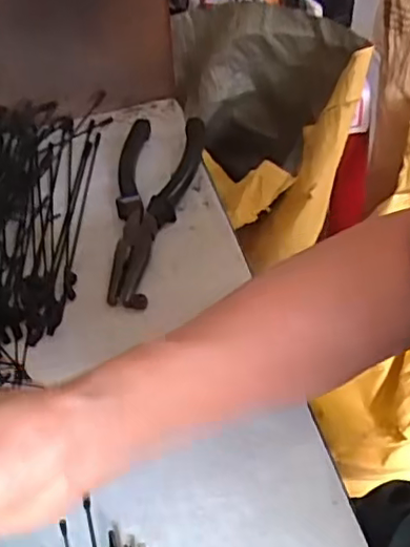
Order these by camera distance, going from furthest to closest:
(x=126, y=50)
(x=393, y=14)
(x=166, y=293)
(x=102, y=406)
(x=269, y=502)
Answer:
1. (x=393, y=14)
2. (x=126, y=50)
3. (x=166, y=293)
4. (x=269, y=502)
5. (x=102, y=406)

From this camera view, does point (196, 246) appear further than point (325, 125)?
No

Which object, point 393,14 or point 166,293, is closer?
point 166,293

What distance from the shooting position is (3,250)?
444mm

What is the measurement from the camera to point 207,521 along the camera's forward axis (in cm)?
30.0

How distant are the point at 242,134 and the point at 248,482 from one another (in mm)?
565

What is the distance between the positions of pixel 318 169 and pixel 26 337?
37.1 cm

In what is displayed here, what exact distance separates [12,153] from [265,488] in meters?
0.333

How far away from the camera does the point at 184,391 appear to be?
256 mm

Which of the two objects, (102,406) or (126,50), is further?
(126,50)

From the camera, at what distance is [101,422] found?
0.757ft

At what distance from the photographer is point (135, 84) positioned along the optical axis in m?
0.546

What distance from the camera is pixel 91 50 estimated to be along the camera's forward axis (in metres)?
0.519

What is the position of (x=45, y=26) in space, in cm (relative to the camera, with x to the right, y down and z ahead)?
(-12.0, -18.2, 49.9)

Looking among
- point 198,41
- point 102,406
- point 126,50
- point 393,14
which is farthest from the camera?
point 393,14

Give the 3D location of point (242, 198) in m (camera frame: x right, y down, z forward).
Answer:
(0.037, -0.072, 0.651)

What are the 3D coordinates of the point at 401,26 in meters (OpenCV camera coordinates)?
(0.271, -0.336, 0.939)

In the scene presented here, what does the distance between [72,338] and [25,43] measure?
0.801ft

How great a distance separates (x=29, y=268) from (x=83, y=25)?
0.201 m

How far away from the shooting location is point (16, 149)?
501mm

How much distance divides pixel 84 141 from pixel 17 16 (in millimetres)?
97

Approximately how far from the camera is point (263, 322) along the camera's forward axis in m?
0.280

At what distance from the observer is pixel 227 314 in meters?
0.281
